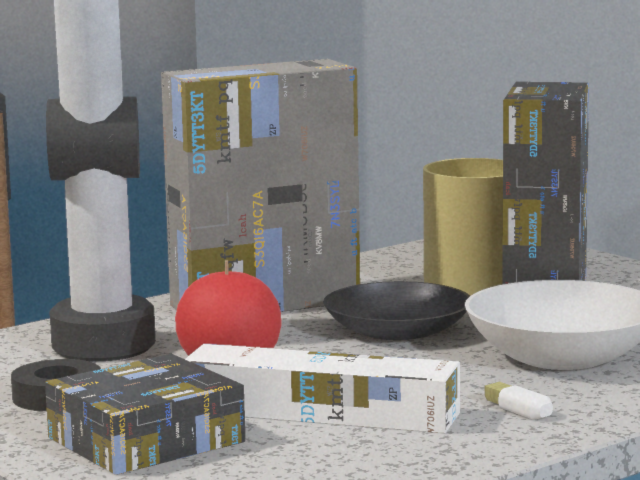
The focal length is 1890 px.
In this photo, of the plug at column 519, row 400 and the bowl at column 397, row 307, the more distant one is the bowl.
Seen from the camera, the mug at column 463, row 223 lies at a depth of 160 cm.
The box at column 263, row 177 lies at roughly 155 cm from the camera.
